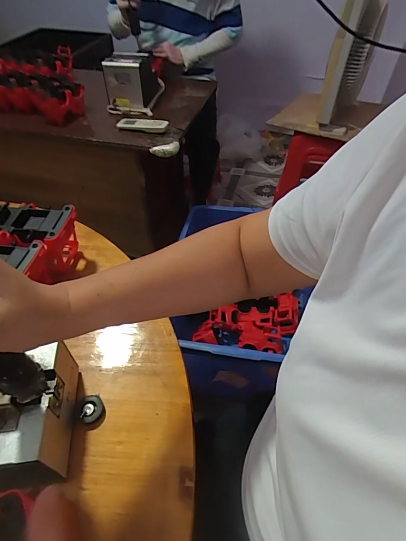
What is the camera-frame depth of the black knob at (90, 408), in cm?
37.6
